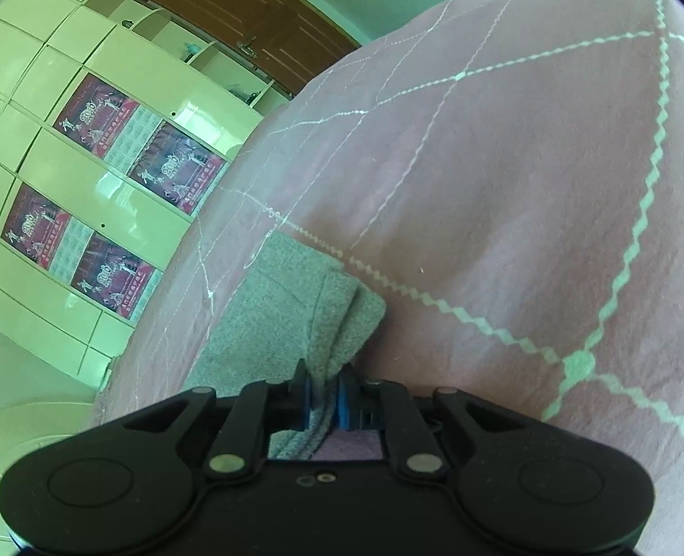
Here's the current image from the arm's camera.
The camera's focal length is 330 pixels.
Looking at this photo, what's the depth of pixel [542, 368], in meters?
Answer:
0.08 meters
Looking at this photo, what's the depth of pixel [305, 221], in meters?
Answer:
0.27 meters
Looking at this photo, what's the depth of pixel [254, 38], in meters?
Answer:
1.98 meters
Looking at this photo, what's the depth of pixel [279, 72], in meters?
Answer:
2.14 meters
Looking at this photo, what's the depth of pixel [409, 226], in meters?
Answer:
0.16 meters
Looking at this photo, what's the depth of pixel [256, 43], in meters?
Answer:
1.99 meters
